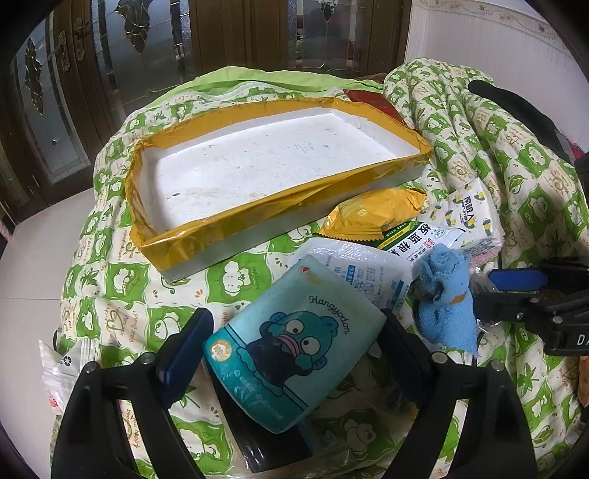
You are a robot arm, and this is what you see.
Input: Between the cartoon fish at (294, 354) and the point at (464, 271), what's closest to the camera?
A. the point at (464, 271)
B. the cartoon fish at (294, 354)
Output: B
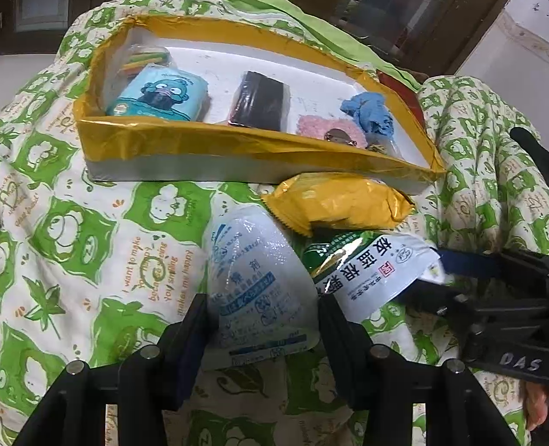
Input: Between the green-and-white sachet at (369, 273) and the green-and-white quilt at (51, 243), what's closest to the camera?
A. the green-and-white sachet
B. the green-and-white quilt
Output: B
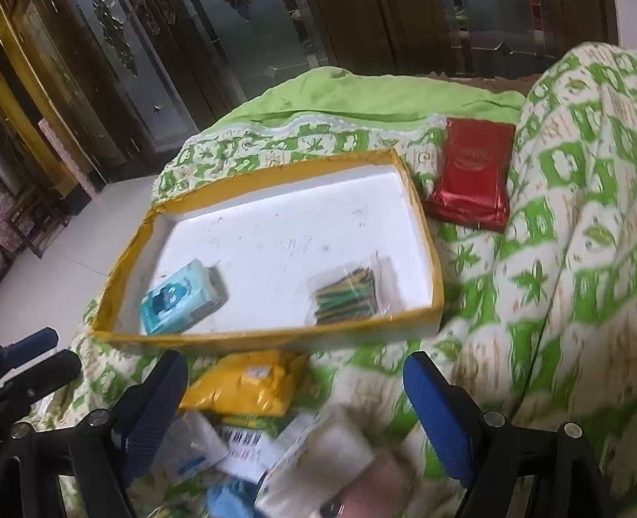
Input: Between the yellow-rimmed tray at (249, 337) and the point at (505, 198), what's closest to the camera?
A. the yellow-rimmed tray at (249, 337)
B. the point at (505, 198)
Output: A
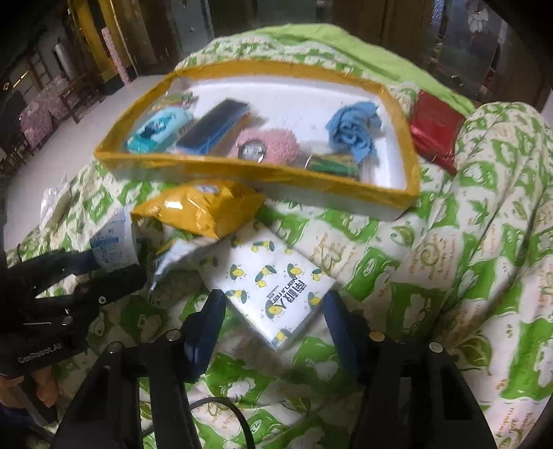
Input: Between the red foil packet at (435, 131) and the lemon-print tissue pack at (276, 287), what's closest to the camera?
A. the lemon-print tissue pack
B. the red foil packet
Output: A
